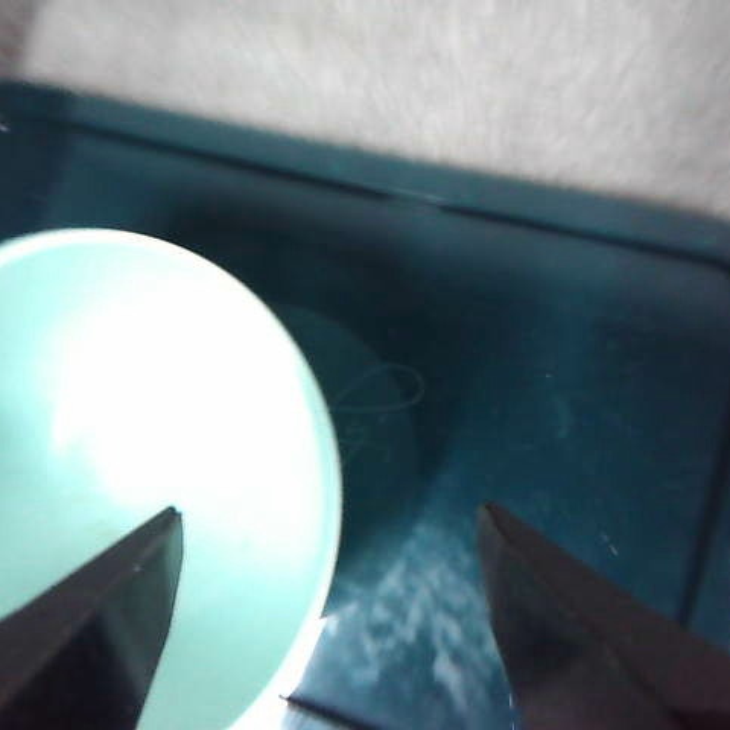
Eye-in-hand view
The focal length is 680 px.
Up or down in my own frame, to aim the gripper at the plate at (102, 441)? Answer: down
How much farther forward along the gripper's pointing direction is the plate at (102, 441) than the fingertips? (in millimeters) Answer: ~76 millimeters
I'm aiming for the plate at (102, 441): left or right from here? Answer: left
